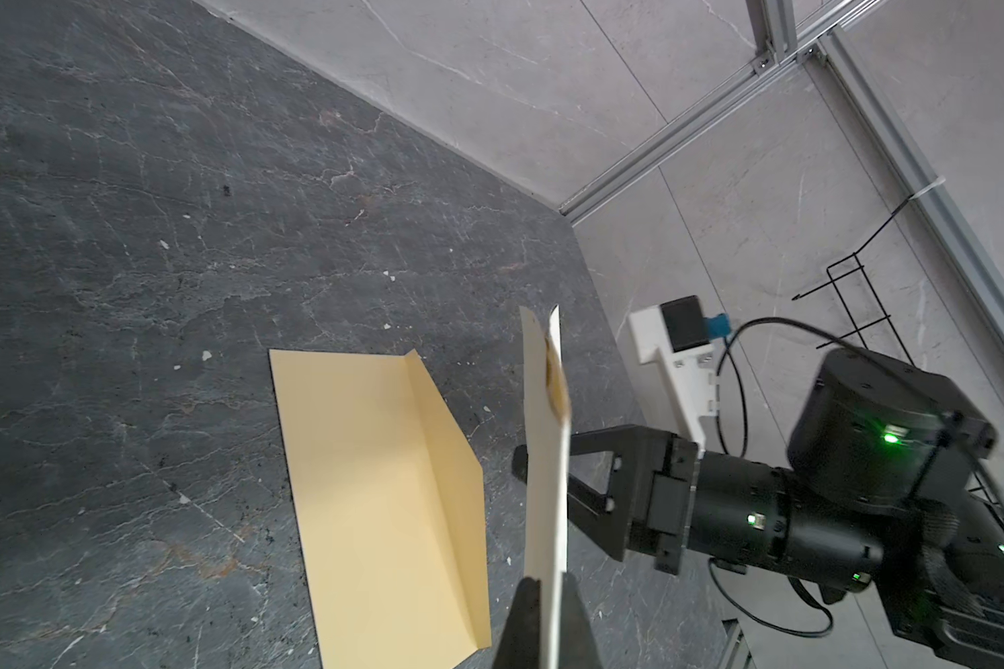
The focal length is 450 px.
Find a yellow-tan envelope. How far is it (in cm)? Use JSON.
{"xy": [377, 498], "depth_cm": 31.4}
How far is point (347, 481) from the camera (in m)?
0.302
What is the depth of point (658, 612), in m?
0.547
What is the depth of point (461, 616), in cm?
33.0
